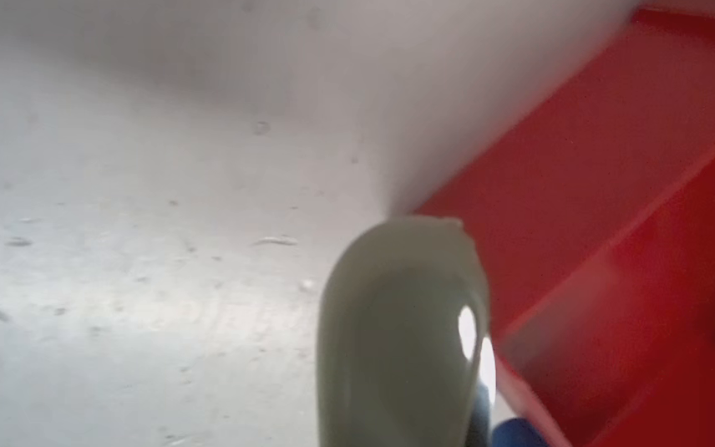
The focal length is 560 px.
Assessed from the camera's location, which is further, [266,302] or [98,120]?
[266,302]

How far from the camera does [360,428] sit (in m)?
0.08

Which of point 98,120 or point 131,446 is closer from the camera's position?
point 98,120

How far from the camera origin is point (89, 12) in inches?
4.63

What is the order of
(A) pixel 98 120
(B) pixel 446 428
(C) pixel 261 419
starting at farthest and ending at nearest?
(C) pixel 261 419 > (A) pixel 98 120 > (B) pixel 446 428

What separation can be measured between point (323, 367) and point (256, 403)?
0.12 m

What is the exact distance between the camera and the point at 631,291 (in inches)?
9.92

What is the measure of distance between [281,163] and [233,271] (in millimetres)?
33

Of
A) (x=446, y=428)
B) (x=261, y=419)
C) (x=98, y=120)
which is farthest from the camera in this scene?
(x=261, y=419)

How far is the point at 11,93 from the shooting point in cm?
11.8

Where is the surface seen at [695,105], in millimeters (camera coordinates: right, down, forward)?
(91, -30, 149)

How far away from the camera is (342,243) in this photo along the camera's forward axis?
0.578ft

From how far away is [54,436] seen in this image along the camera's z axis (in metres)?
0.16

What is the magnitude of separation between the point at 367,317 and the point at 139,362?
0.11m

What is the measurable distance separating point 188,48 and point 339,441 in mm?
91

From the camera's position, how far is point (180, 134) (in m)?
0.14

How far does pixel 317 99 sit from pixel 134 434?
0.351ft

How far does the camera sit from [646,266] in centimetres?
24.9

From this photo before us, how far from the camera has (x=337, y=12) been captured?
14.2 cm

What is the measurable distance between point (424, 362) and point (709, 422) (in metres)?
0.27

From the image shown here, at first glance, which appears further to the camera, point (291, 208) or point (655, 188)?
point (291, 208)

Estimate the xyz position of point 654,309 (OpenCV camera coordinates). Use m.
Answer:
(0.137, 0.036, 0.266)

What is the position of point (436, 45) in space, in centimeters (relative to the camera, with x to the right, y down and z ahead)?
(2.3, -4.9, 15.9)
